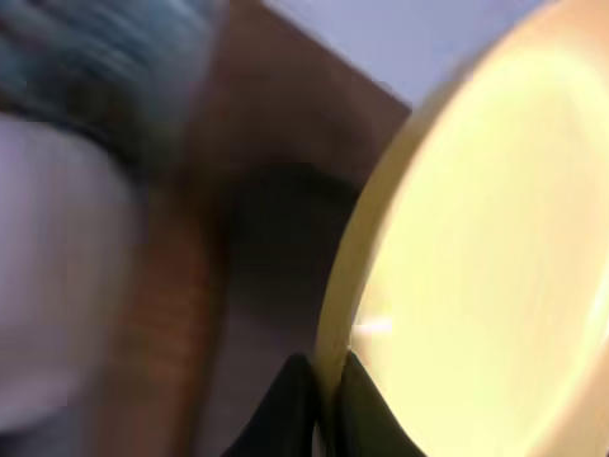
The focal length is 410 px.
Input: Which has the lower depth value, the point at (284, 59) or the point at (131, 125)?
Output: point at (131, 125)
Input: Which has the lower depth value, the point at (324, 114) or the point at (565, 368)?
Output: point at (565, 368)
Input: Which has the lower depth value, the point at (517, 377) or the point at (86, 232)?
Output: point at (517, 377)
